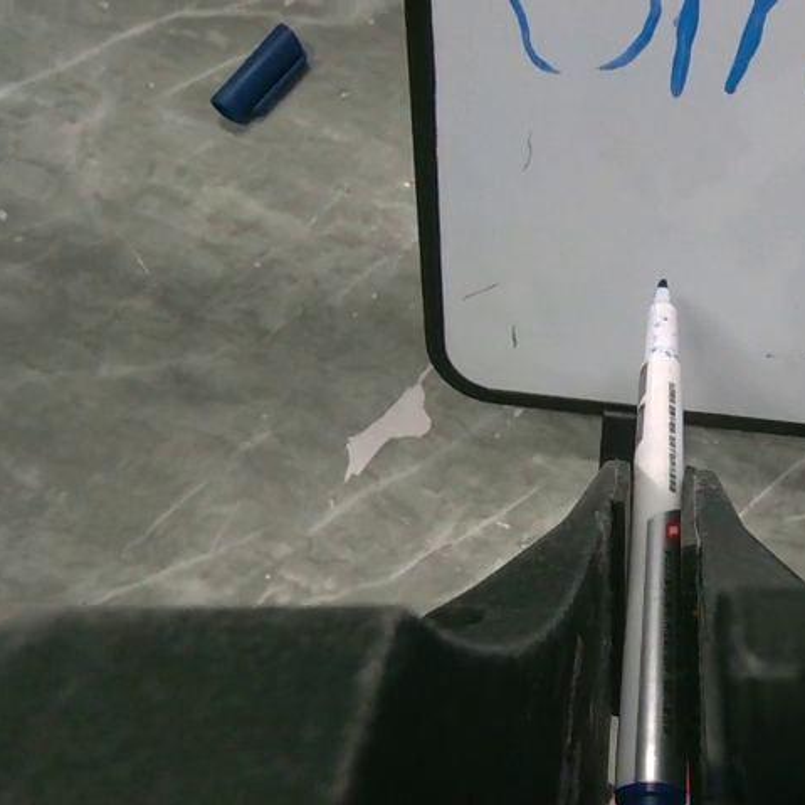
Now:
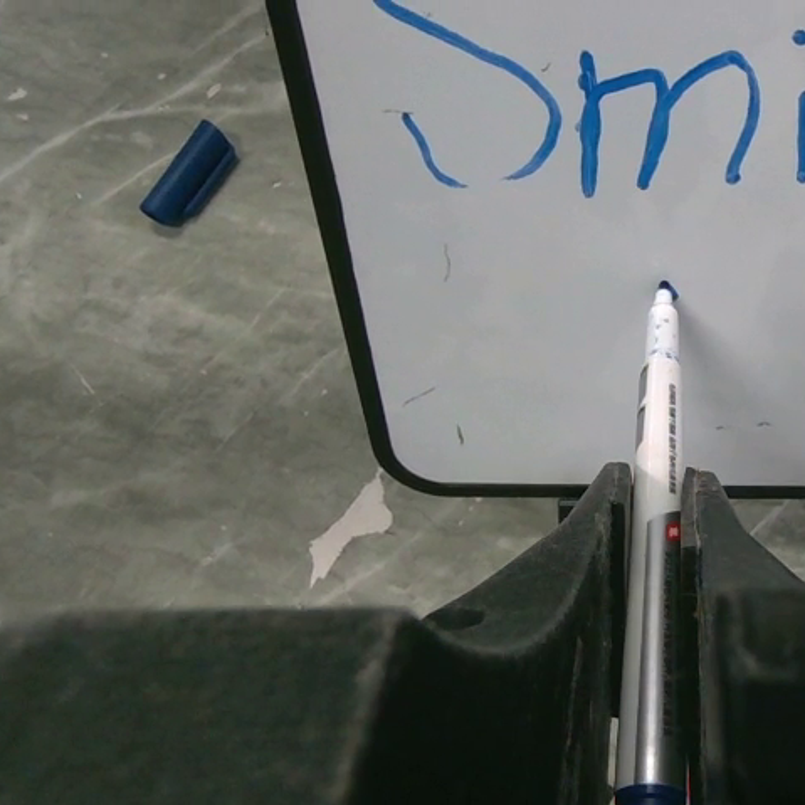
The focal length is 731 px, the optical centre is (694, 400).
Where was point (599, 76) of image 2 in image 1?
out of view
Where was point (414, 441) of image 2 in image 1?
[467, 339]
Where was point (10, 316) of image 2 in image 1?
[75, 192]
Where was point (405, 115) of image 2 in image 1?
out of view
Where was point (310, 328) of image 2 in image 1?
[365, 233]
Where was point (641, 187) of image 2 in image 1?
[727, 91]
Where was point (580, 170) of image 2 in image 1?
[671, 67]
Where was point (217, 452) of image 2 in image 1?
[264, 343]
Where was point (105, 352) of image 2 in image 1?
[163, 235]
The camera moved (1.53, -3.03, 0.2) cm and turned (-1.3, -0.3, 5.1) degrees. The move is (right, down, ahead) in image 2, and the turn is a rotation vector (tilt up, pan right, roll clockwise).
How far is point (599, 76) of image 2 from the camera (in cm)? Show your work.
In image 1: out of view, so can't triangulate
Estimated depth ≈ 16.3 cm
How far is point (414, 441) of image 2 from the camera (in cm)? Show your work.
In image 1: (467, 339)
Lens distortion: small
Corrected for the turn = (467, 339) rotated by (1.3, 0.3, -5.1) degrees = (466, 343)
Disparity in y = 343 - 441 = -98 px
Pixels from centre = 343 - 400 = -57 px
Depth = (focal length * move down - pixels from centre * move ahead) / disparity = (731 * (-3.03) - (-57) * 0.2) / (-98) = (-2214.93 - (-11.4)) / (-98) = -2203.53 / (-98) = 22.5 cm
